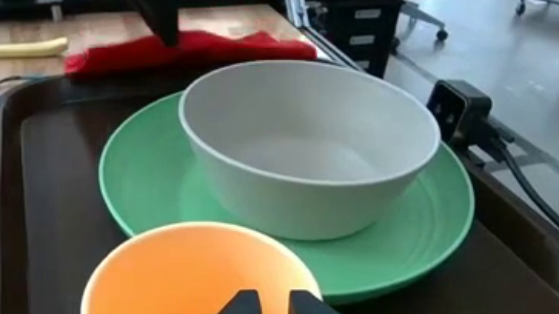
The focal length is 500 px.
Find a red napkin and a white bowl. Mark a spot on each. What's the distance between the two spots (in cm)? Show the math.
Red napkin: pixel (205, 48), depth ≈ 51.7 cm
White bowl: pixel (314, 140), depth ≈ 41.5 cm
Gap across the image ≈ 15.0 cm
Depth gap = 51.7 - 41.5 = 10.2 cm
Distance = √(gap across the image² + depth gap²) = √(15.0² + 10.2²) = 18.1 cm
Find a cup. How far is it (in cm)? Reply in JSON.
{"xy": [174, 273], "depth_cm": 21.6}
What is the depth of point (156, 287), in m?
0.214
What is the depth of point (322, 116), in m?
0.408
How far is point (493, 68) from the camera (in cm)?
302.6
